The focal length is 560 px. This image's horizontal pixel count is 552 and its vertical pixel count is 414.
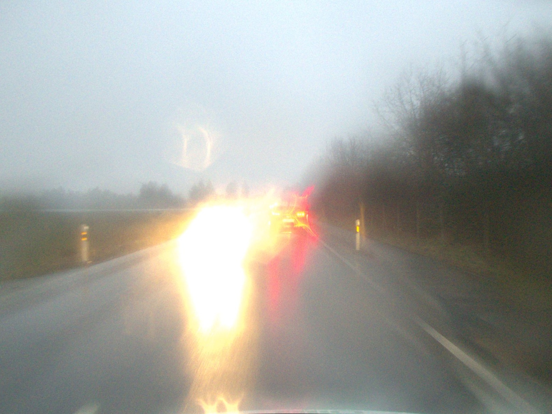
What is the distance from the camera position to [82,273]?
542 inches

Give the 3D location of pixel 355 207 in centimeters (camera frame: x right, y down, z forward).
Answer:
(289, 3, 2026)

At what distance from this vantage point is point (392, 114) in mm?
38003

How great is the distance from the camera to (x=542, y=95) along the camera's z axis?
46.3 feet

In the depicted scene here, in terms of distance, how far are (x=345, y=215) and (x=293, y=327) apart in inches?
530

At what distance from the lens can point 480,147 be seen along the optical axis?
18871 millimetres

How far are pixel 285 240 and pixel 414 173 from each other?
30.0 ft

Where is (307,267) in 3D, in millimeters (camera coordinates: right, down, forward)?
(1385, 2552, 24452)

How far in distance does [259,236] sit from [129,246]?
5.61 meters

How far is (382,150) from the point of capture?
33.3 metres

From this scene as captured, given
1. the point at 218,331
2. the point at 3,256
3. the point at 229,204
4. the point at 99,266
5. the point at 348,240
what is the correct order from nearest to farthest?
the point at 218,331 < the point at 99,266 < the point at 348,240 < the point at 3,256 < the point at 229,204

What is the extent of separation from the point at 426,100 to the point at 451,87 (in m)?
12.3

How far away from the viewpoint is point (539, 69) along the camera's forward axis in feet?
45.1

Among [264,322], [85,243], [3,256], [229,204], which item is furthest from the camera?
[229,204]

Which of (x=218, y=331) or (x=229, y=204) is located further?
(x=229, y=204)

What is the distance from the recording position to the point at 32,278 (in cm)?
1442

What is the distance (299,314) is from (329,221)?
16.3 m

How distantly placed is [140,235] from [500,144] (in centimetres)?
1710

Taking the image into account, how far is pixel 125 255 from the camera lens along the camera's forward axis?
61.3 ft

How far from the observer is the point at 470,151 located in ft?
66.0

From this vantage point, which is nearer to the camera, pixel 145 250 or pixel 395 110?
pixel 145 250

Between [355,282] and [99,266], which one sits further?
[355,282]

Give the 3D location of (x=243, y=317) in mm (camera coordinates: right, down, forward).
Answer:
(-451, 1454, 7689)
